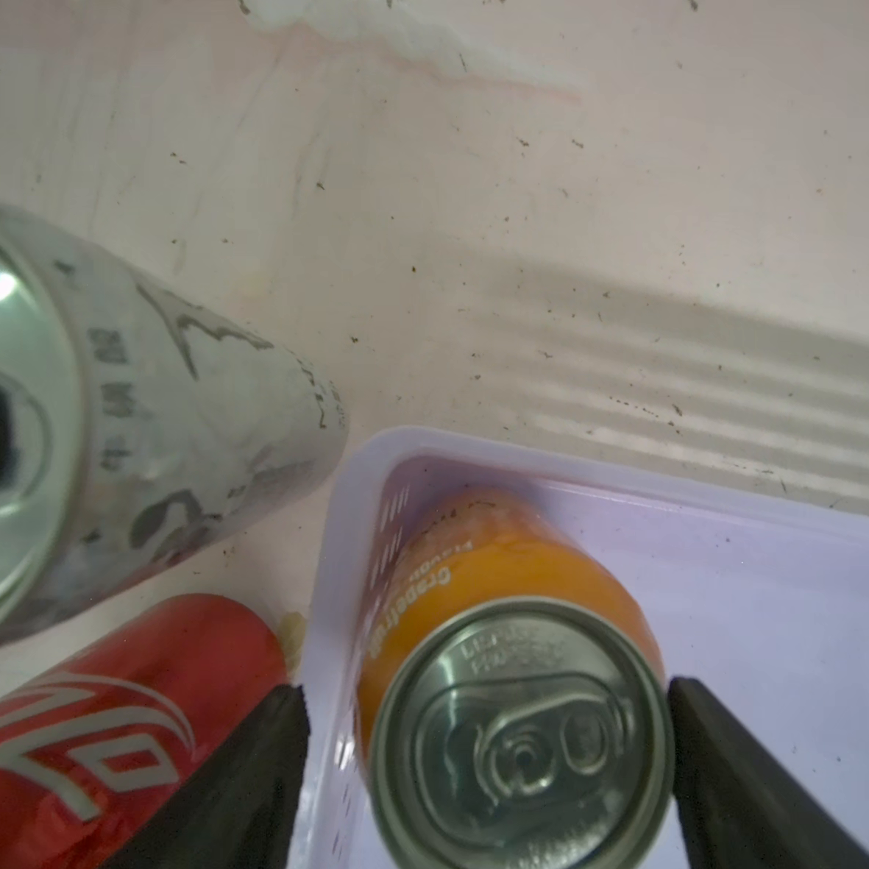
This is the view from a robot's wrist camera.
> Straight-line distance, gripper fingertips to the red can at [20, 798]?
~0.088 m
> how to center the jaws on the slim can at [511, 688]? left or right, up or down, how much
Right: 0.005 m and up: 0.009 m
